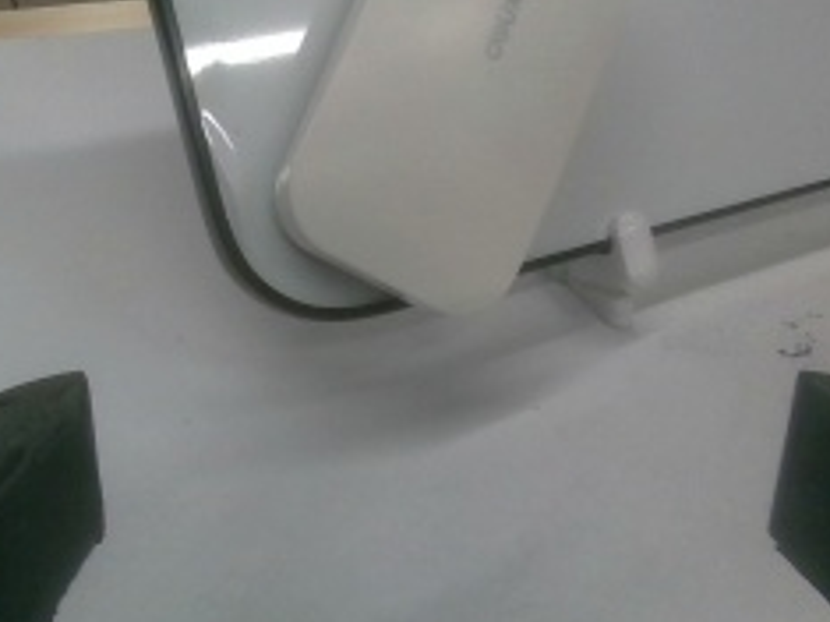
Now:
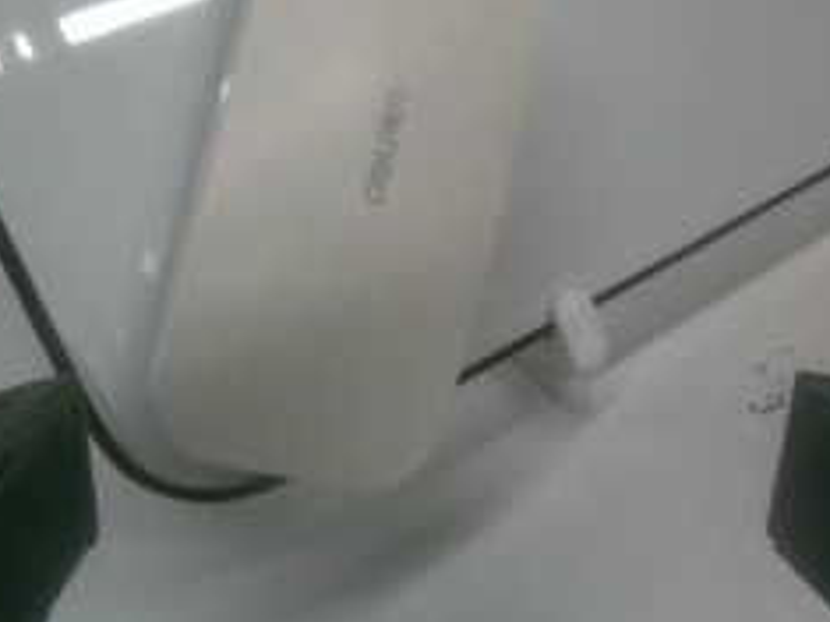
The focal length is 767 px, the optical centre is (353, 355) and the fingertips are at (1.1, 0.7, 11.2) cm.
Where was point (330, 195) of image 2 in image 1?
[457, 45]
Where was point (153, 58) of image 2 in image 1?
out of view
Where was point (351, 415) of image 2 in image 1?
[441, 238]
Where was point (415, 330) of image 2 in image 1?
[505, 176]
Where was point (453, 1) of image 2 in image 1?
out of view
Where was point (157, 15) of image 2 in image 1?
out of view
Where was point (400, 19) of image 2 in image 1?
out of view
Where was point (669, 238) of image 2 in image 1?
[721, 193]
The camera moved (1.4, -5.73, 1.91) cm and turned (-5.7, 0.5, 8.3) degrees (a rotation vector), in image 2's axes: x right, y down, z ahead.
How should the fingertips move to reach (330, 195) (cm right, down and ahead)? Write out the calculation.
Match in image 1: (457, 45)
Lens distortion: small
With the camera's turn undone = (457, 45) rotated by (5.7, -0.5, -8.3) degrees = (401, -59)
Disparity in y = -59 − 195 = -254 px
Pixels from centre = -59 − 355 = -414 px
Depth = (focal length × move down − pixels from centre × move ahead) ÷ disparity = (767 × (-5.73) − (-414) × 1.91) ÷ (-254) = (-4394.91 − (-790.74)) ÷ (-254) = -3604.17 ÷ (-254) = 14.2 cm
Right of the camera = (x − centre x) × depth ÷ focal length = (330 − 353) × 14.2 ÷ 767 = -0.4 cm
Down from the camera = (y − centre y) × depth ÷ focal length = (195 − 355) × 14.2 ÷ 767 = -3.0 cm
Offset = (right, down, depth) − fingertips = (-0.4, -3.0, 14.2) − (1.1, 0.7, 11.2) = (-1.5, -3.7, 3.0) cm
Between the fingers? no
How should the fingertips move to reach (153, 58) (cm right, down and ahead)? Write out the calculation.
Match in image 1: out of view, so can't triangulate
Depth by eye ≈ 15.0 cm
Right of the camera = (x − centre x) × depth ÷ focal length = (153 − 353) × 15.0 ÷ 767 = -3.9 cm
Down from the camera = (y − centre y) × depth ÷ focal length = (58 − 355) × 15.0 ÷ 767 = -5.8 cm
Offset = (right, down, depth) − fingertips = (-3.9, -5.8, 15.0) − (1.1, 0.7, 11.2) = (-5.0, -6.5, 3.8) cm
Between the fingers? no
